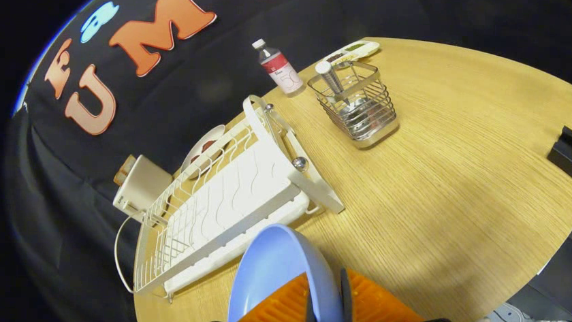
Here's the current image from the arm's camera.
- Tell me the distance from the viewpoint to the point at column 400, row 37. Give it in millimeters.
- about 653mm
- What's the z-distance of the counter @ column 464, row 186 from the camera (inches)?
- about 7.1in
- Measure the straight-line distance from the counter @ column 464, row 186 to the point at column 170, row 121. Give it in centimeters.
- about 87.5cm
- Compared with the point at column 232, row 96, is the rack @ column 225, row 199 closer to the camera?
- yes
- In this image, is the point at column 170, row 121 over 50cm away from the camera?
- yes
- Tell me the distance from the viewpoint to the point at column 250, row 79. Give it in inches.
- about 28.6in
